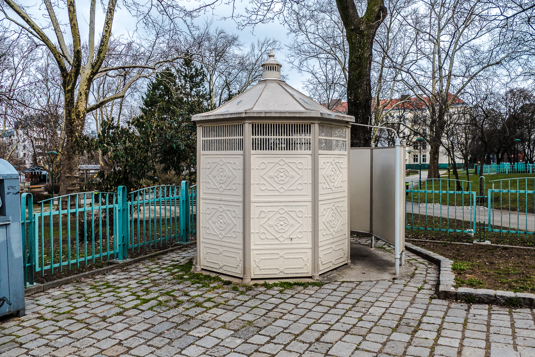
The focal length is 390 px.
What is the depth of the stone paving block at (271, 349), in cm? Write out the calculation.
Edge pixels: (258, 349), (283, 346)
Real size ~ 24.5 cm
Size in pixels = sqrt((283 - 258)**2 + (349 - 346)**2) = 25 px
Distance = focal length * real size / size in pixels = 390 * 24.5 / 25 = 382.2 cm
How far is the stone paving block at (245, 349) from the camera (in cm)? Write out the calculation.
Edge pixels: (234, 350), (258, 346)
Real size ~ 24.5 cm
Size in pixels = sqrt((258 - 234)**2 + (350 - 346)**2) = 24 px
Distance = focal length * real size / size in pixels = 390 * 24.5 / 24 = 398.1 cm
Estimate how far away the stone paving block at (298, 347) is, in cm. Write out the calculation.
Edge pixels: (286, 349), (308, 345)
Real size ~ 22.9 cm
Size in pixels = sqrt((308 - 286)**2 + (349 - 345)**2) = 22 px
Distance = focal length * real size / size in pixels = 390 * 22.9 / 22 = 406.0 cm
